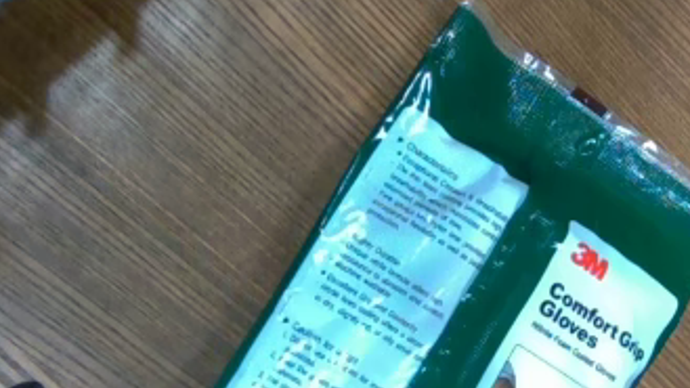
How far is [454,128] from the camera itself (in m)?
0.228

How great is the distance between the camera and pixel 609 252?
23.3 cm

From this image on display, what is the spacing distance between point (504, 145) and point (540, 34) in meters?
0.046

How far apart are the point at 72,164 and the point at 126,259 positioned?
0.034 metres

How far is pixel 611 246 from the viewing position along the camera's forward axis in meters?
0.234

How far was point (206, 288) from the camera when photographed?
0.226 meters

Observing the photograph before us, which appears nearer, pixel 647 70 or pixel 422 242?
pixel 422 242

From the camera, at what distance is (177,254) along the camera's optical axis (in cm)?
22.5

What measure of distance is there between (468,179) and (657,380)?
112 mm

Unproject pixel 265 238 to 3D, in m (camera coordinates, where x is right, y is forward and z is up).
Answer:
(-0.025, 0.229, -0.014)

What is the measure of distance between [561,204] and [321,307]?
0.292 feet

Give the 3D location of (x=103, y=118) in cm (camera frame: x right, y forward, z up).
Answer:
(-7.5, 22.1, 2.4)

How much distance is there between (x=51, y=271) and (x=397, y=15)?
0.138m

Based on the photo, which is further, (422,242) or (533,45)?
(533,45)

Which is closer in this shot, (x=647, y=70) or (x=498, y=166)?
(x=498, y=166)

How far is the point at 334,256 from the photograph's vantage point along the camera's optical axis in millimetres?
218

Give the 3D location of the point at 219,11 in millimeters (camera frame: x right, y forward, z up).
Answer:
(-40, 226, 60)

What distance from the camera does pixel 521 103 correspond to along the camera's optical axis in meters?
0.236

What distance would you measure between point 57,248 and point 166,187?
0.037m

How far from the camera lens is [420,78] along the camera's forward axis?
0.229 metres

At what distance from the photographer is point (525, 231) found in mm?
226
